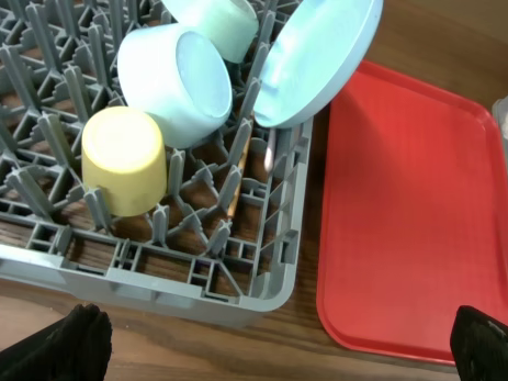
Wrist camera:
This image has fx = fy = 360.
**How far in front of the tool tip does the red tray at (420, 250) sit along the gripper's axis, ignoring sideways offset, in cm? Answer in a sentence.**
Moving straight along its axis, the tool tip reaches the level of the red tray at (420, 250) after 30.7 centimetres.

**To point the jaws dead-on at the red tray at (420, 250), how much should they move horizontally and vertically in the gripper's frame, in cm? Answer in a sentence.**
The alignment correction needed for the red tray at (420, 250) in the gripper's frame is 17.7 centimetres to the right and 18.7 centimetres down.

